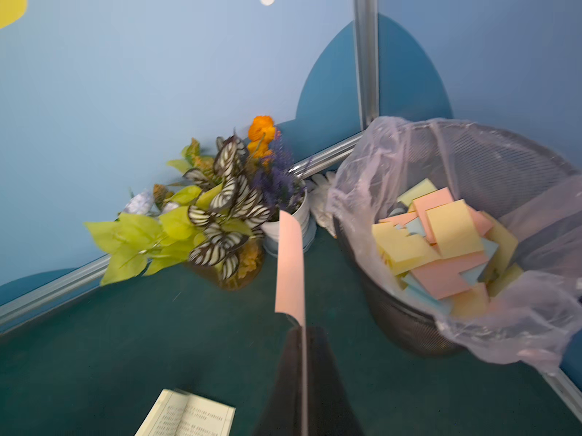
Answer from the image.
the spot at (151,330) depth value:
571 millimetres
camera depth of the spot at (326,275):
525 millimetres
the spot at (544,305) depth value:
175 millimetres
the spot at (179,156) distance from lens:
532 millimetres
